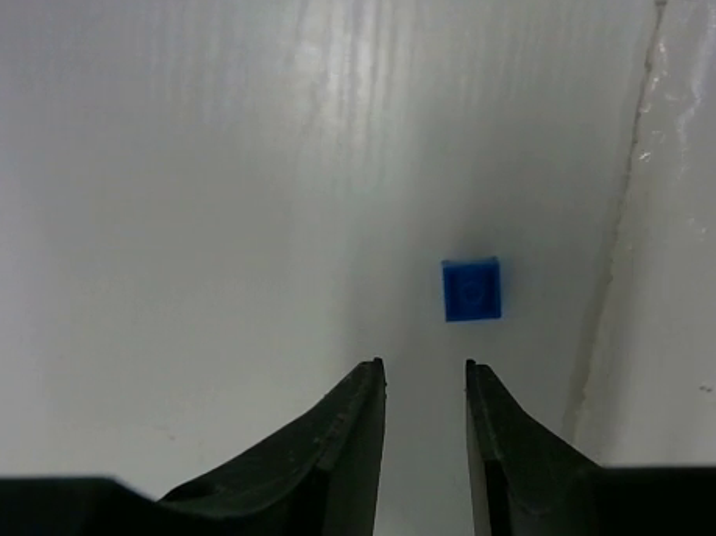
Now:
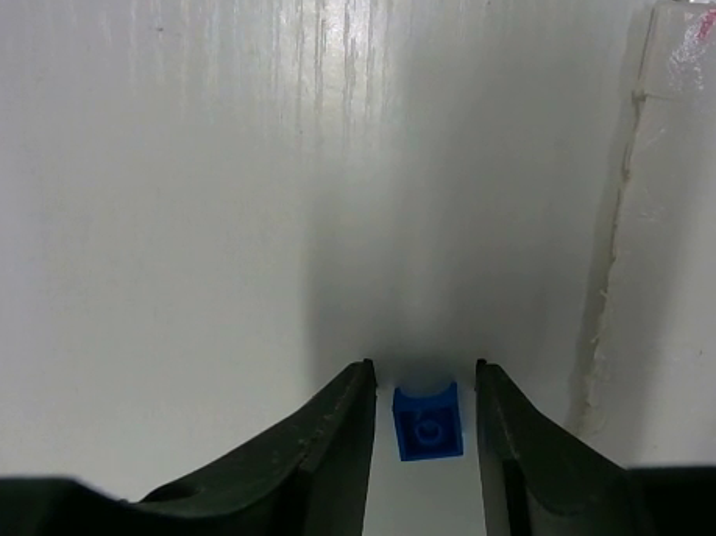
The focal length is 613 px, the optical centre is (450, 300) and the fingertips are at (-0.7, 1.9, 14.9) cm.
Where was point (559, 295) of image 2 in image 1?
[586, 176]
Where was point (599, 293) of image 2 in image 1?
[624, 173]
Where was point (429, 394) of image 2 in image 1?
[471, 262]
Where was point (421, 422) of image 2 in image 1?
[465, 283]
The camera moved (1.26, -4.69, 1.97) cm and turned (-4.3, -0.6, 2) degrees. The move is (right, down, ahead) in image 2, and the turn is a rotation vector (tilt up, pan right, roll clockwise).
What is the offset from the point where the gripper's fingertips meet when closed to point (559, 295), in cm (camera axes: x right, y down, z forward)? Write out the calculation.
In image 1: (586, 176)
Lens distortion: small
Corrected for the turn = (586, 176) rotated by (4.3, 0.6, -2) degrees = (590, 122)
Parallax in y = 122 - 295 = -173 px
Pixels from centre = 122 - 300 = -178 px
Depth = (focal length * move down - pixels from centre * move ahead) / parallax = (613 * (-4.69) - (-178) * 1.97) / (-173) = (-2874.97 - (-350.66)) / (-173) = -2524.31 / (-173) = 14.6 cm
Right of the camera = (x - centre x) * depth / focal length = (559 - 450) * 14.6 / 613 = 2.6 cm
Down from the camera = (y - centre y) * depth / focal length = (295 - 300) * 14.6 / 613 = -0.1 cm
From the fingertips = (right, down, depth) - fingertips = (2.6, -0.1, 14.6) - (-0.7, 1.9, 14.9) = (3.3, -2.0, -0.3) cm
Between the fingers? maybe
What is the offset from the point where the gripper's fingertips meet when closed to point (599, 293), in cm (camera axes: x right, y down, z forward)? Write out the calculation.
In image 1: (624, 173)
Lens distortion: small
Corrected for the turn = (624, 173) rotated by (4.3, 0.6, -2) degrees = (629, 117)
Parallax in y = 117 - 293 = -176 px
Pixels from centre = 117 - 300 = -183 px
Depth = (focal length * move down - pixels from centre * move ahead) / parallax = (613 * (-4.69) - (-183) * 1.97) / (-176) = (-2874.97 - (-360.51)) / (-176) = -2514.46 / (-176) = 14.3 cm
Right of the camera = (x - centre x) * depth / focal length = (599 - 450) * 14.3 / 613 = 3.5 cm
Down from the camera = (y - centre y) * depth / focal length = (293 - 300) * 14.3 / 613 = -0.2 cm
From the fingertips = (right, down, depth) - fingertips = (3.5, -0.2, 14.3) - (-0.7, 1.9, 14.9) = (4.2, -2.1, -0.6) cm
Between the fingers? maybe
